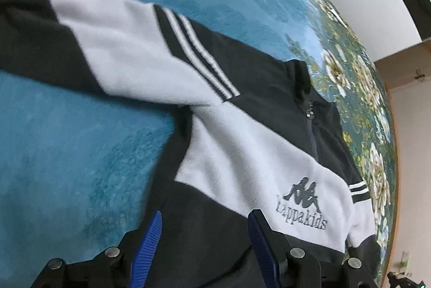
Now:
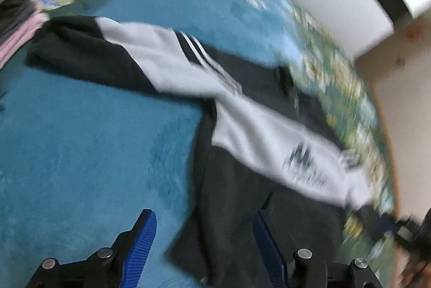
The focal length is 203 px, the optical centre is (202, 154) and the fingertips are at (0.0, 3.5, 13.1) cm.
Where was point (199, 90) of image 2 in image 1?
[173, 93]
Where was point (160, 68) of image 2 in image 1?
[117, 61]
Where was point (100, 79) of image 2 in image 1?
[41, 76]
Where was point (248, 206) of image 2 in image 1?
[215, 265]
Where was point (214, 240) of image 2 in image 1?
out of view
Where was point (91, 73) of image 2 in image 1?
[32, 67]
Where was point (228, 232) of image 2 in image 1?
out of view
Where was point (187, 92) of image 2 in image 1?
[153, 96]
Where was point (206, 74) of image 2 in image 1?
[190, 69]
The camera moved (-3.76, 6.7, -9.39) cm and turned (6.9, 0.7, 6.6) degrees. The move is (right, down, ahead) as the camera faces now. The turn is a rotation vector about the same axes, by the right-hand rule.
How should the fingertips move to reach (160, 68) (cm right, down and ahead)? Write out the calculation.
Same point in image 1: (117, 61)
Lens distortion: too large to triangulate
Depth by eye ≈ 29.0 cm
Right of the camera ≈ -6.5 cm
Down from the camera ≈ -13.3 cm
From the fingertips = (right, down, depth) - fingertips = (-6.5, -13.3, 29.0) - (0.0, 3.5, 13.1) = (-6.5, -16.8, 15.9) cm
Between the fingers? no
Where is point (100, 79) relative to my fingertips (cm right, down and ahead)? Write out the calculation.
Same point in image 1: (41, 76)
Lens distortion: too large to triangulate
Depth by eye ≈ 26.4 cm
Right of the camera ≈ -15.4 cm
Down from the camera ≈ -11.4 cm
From the fingertips = (right, down, depth) - fingertips = (-15.4, -11.4, 26.4) - (0.0, 3.5, 13.1) = (-15.4, -14.9, 13.3) cm
Between the fingers? no
